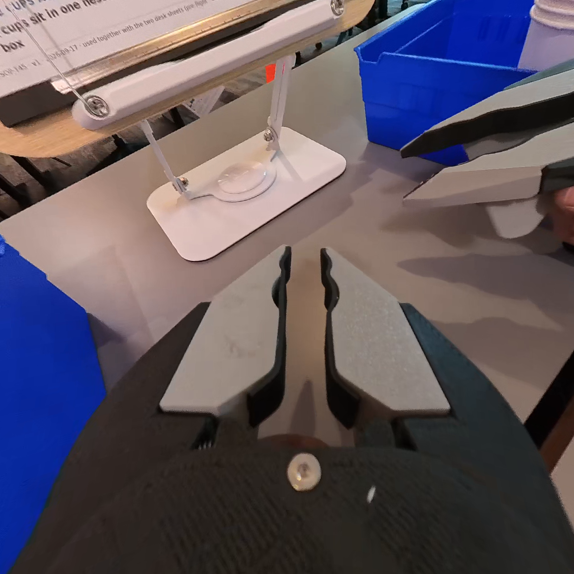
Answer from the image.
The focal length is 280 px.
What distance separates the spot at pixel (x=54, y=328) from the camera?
22.2 centimetres
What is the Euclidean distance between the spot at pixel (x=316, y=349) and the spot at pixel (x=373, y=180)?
20.9 centimetres
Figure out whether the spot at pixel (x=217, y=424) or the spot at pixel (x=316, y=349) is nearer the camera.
the spot at pixel (x=217, y=424)
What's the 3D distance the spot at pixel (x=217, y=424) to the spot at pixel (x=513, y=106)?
21.4 centimetres
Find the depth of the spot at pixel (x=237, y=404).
6.7 centimetres
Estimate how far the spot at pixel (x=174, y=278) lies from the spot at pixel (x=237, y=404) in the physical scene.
25.1 centimetres
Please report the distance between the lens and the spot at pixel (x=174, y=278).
29.4 centimetres
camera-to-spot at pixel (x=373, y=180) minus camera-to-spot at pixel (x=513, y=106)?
16.4 centimetres
